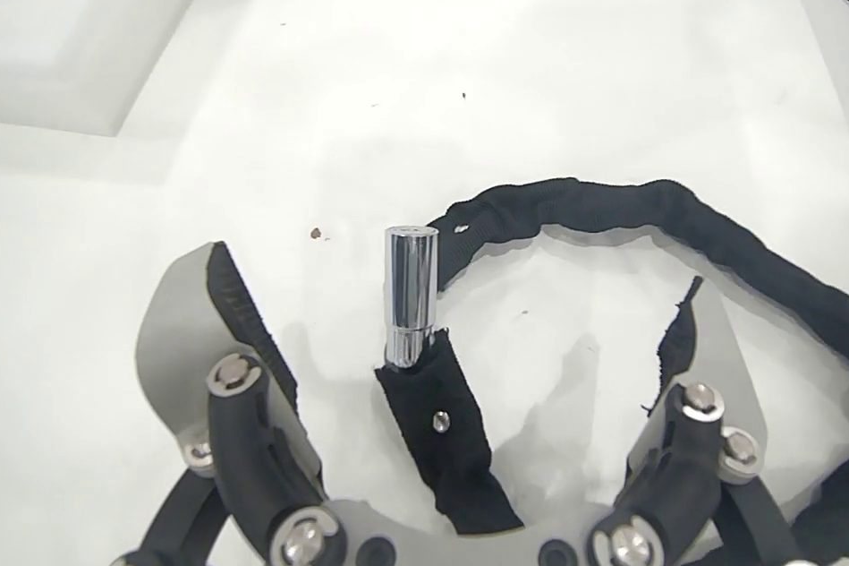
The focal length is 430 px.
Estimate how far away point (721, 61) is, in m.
0.253
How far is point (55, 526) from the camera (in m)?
0.138
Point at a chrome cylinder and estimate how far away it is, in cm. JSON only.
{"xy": [412, 245], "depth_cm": 14.5}
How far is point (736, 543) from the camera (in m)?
0.071
